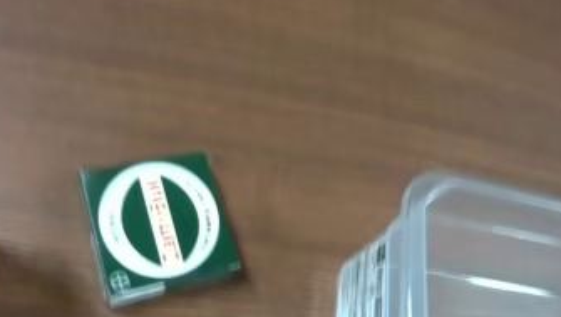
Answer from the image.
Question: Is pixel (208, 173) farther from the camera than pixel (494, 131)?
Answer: No

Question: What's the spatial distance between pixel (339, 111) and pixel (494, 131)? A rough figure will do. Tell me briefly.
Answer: Close to 5 inches.

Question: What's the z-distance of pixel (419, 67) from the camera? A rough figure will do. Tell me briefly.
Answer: 16 inches.

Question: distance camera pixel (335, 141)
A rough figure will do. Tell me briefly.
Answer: The depth is 13 inches.

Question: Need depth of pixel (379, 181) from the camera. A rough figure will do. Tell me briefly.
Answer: 13 inches from the camera.

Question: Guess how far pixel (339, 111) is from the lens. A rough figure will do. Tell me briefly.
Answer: It's 14 inches away.

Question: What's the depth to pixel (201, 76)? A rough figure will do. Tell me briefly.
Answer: Its depth is about 13 inches.

